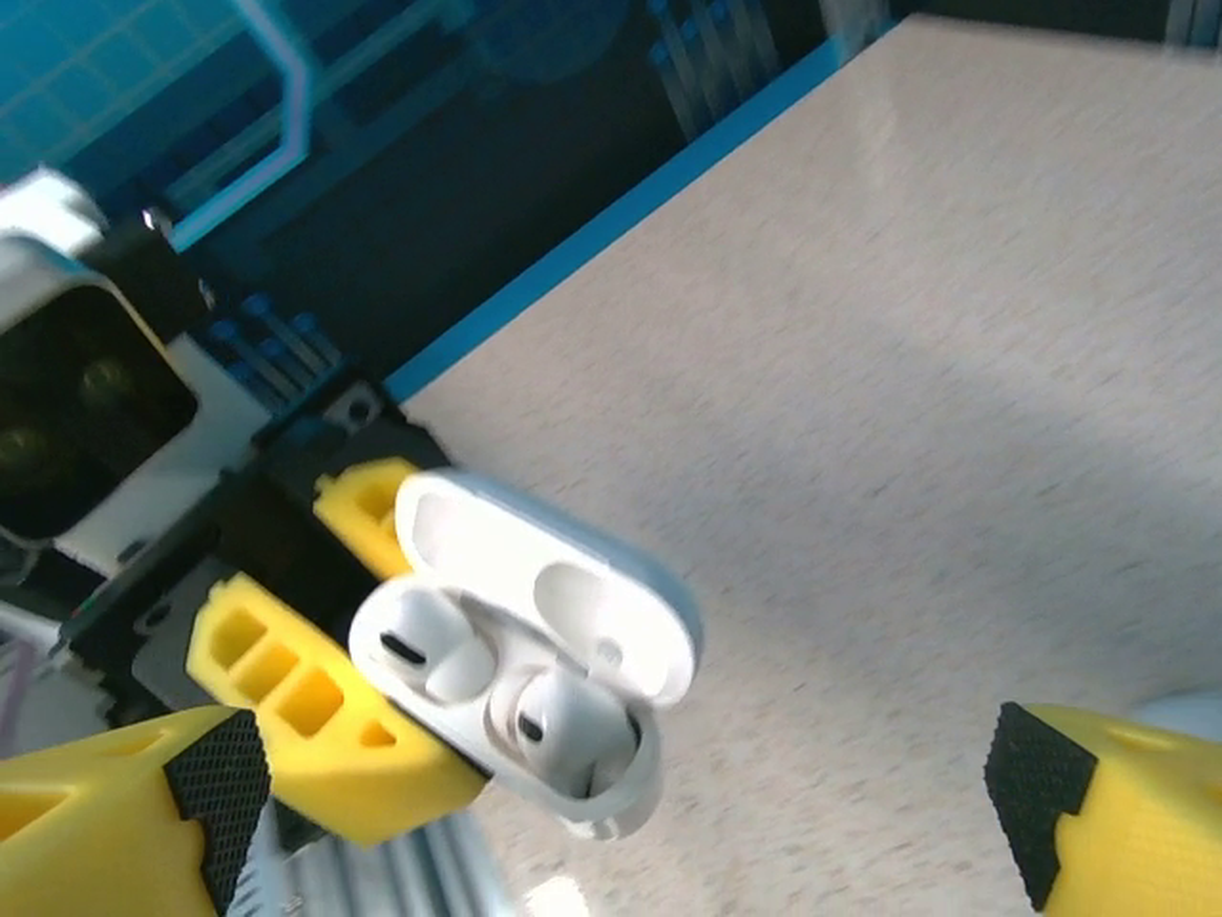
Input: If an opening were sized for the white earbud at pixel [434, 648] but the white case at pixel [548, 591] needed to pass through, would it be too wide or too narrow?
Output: too narrow
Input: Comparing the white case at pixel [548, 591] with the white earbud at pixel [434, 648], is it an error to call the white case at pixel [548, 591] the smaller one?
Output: yes
